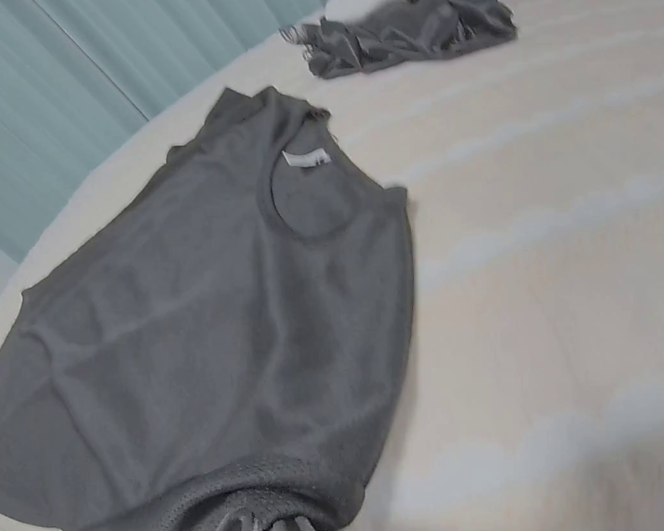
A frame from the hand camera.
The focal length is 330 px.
Seen from the camera, the spot at pixel (508,429) lies at a depth of 9.0 cm.
Going straight from the spot at pixel (271,360) to the spot at pixel (240,141) covers 29.1 cm.
Of the spot at pixel (103,315) and the spot at pixel (271,360), the one sitting further away is the spot at pixel (103,315).
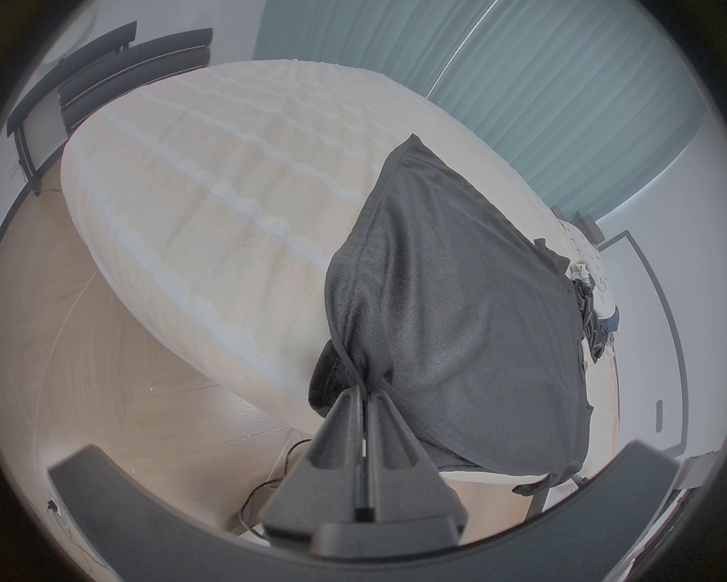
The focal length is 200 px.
Seen from the camera, the spot at pixel (436,197) lies at a depth of 23.2 cm.
Going straight from the spot at pixel (314,227) to the spot at pixel (429,319) covers 11.6 cm.
Of the spot at pixel (448,402) and the spot at pixel (219,429), the one sitting further away is the spot at pixel (219,429).
